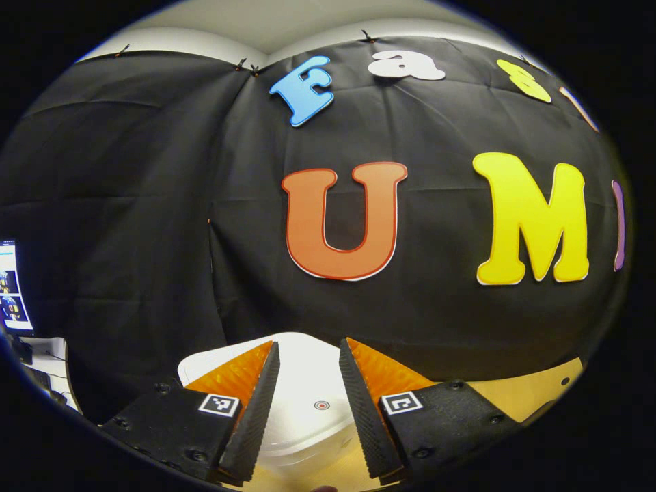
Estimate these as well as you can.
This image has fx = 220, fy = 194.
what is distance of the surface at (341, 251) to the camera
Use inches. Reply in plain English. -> The surface at (341, 251) sits 18.9 in from the camera.
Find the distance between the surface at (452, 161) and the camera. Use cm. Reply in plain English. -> The surface at (452, 161) sits 38.2 cm from the camera.
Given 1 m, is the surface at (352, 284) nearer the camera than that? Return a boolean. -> true
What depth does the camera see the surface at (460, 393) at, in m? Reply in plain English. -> The z-distance from the camera to the surface at (460, 393) is 0.057 m.
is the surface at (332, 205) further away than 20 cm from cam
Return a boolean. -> true
